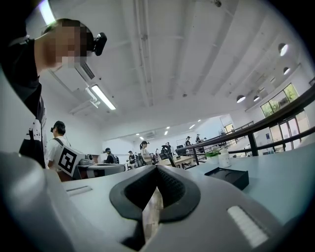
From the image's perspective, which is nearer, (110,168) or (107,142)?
(110,168)

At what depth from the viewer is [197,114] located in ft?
12.355

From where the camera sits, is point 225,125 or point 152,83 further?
point 225,125

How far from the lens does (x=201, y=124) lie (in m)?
5.160

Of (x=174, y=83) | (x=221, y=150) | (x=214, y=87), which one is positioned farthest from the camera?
(x=214, y=87)

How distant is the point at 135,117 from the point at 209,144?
10.919 feet

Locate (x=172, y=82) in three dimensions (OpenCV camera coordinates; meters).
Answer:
(0.667, -1.977, 2.933)

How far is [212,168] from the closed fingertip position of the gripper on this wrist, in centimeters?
86.4

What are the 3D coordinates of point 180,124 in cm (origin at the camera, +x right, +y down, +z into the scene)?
(115.9, -18.9, 363.3)

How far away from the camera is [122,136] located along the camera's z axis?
136.11 inches

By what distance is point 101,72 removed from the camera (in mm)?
1627

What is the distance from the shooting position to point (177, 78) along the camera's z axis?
2.719 meters

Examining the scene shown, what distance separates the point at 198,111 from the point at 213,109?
1.208m

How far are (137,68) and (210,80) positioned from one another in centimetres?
363.0

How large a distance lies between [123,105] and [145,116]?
3.857ft

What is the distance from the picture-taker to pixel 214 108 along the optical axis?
3.848 m

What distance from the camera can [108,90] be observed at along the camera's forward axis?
231.2 cm

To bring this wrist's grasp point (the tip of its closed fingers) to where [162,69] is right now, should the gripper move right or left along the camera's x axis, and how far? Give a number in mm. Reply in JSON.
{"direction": "right", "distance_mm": 184}

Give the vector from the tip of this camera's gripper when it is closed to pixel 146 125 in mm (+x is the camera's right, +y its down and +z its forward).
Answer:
(-543, -188, 3477)

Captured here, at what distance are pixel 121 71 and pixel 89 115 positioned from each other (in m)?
2.523

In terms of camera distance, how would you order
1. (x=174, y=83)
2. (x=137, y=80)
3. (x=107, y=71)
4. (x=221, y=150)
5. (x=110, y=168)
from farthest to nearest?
(x=174, y=83) → (x=137, y=80) → (x=107, y=71) → (x=221, y=150) → (x=110, y=168)

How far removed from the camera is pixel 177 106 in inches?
150.48

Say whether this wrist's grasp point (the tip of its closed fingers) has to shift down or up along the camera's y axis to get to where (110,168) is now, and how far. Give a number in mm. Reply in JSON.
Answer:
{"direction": "down", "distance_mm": 52}

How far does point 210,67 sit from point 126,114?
14.782ft

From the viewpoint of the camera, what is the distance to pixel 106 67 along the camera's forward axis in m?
1.557

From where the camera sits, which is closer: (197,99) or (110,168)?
(110,168)

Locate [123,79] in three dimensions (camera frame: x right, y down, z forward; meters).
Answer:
(-1.137, -1.653, 2.144)
